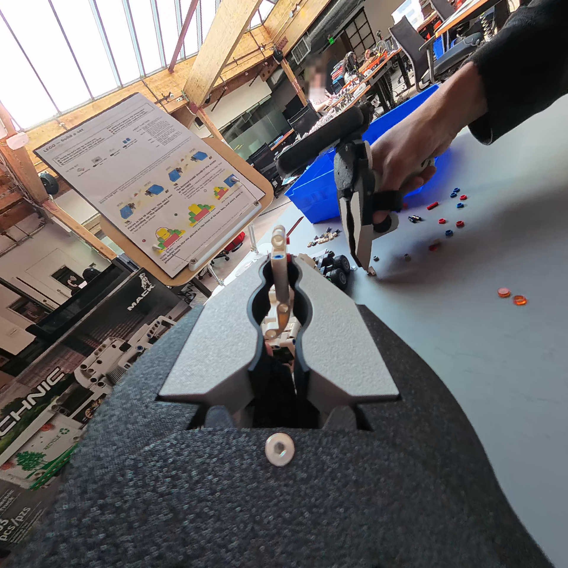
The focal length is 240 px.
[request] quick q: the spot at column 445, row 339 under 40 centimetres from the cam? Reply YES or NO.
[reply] YES.
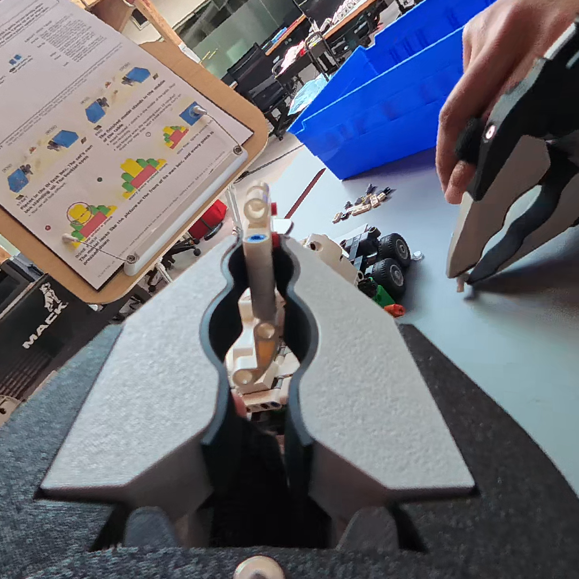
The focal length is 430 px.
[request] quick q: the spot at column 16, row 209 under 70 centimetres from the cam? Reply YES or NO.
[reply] YES.
